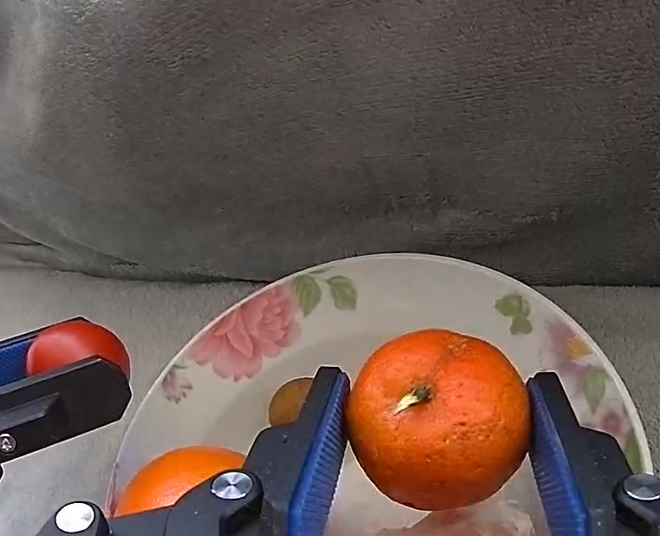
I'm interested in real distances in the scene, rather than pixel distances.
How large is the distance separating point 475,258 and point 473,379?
102mm

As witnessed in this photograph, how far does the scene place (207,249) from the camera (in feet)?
0.816

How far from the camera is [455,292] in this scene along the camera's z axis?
17.3cm

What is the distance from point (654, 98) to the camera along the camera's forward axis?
0.116 metres

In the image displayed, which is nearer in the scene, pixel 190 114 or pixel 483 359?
pixel 483 359

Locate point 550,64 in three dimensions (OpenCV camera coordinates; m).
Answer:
(0.055, -0.053, 0.122)

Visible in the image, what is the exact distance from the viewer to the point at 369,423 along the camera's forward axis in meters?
0.104

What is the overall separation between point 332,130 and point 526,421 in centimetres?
11.0

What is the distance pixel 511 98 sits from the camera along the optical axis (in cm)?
13.6

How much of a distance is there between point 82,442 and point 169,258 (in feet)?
0.346

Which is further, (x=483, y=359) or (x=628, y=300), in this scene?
(x=628, y=300)

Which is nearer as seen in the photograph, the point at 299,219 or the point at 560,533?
the point at 560,533

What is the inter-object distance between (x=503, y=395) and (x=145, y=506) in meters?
0.096

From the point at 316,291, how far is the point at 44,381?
0.106 m

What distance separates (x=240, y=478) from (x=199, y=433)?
11.6cm

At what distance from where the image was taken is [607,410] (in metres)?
0.124

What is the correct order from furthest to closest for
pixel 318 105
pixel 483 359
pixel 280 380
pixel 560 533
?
pixel 280 380 → pixel 318 105 → pixel 483 359 → pixel 560 533

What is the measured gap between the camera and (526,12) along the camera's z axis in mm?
113

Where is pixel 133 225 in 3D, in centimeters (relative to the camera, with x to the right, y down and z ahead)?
(-9.8, -2.0, 25.2)

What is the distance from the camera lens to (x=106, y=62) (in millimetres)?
161

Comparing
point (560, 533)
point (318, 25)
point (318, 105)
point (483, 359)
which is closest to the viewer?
point (560, 533)

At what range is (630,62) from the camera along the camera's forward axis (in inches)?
4.38

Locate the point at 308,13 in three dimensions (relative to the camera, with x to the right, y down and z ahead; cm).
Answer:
(-0.8, -6.9, 13.5)
